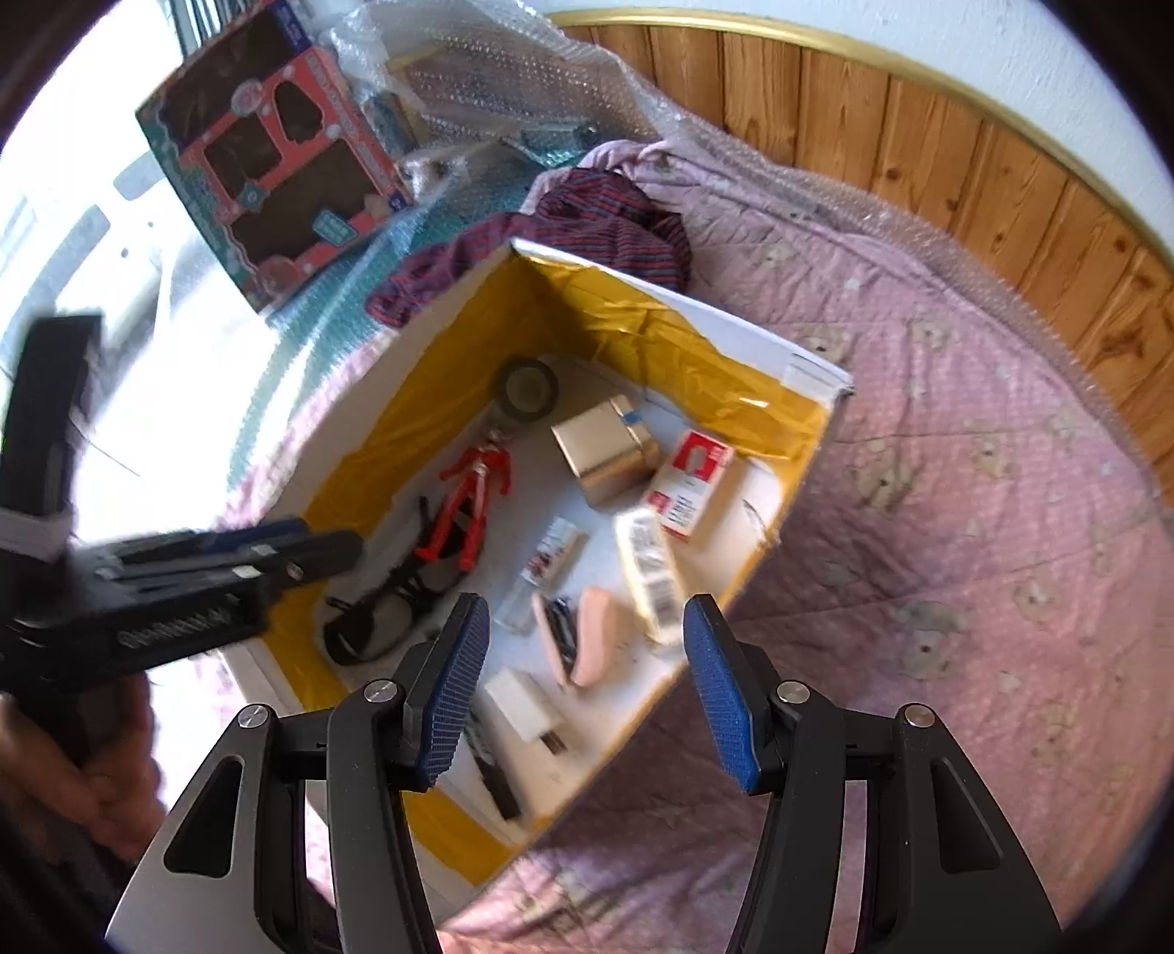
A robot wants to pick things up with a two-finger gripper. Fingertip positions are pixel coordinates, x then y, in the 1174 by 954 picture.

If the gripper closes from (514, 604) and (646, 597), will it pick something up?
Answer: Yes

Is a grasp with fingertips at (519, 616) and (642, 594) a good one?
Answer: Yes

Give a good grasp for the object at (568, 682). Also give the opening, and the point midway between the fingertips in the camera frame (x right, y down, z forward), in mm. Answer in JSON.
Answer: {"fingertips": [[541, 674], [621, 587]], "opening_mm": 73, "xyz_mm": [0, 88, 265]}

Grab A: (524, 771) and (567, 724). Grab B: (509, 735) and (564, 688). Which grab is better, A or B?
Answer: B

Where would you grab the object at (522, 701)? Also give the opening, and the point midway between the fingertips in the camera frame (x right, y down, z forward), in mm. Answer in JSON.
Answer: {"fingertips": [[509, 732], [564, 691]], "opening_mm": 44, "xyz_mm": [-27, 136, 247]}

